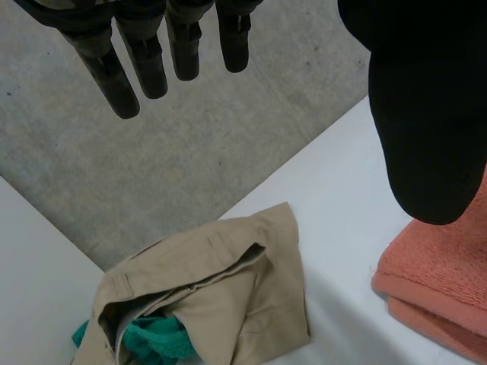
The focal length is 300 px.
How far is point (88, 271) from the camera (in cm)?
61.6
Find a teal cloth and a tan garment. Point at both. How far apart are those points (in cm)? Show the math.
Teal cloth: pixel (144, 338), depth: about 28.1 cm
Tan garment: pixel (212, 296), depth: about 32.8 cm
Offset across the image: about 6.3 cm
Depth offset = 32.8 - 28.1 = 4.7 cm
Straight-line distance = sqrt(offset across the image^2 + depth offset^2) = sqrt(6.3^2 + 4.7^2) = 7.9 cm
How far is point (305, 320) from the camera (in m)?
0.28
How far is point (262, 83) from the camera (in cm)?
68.2
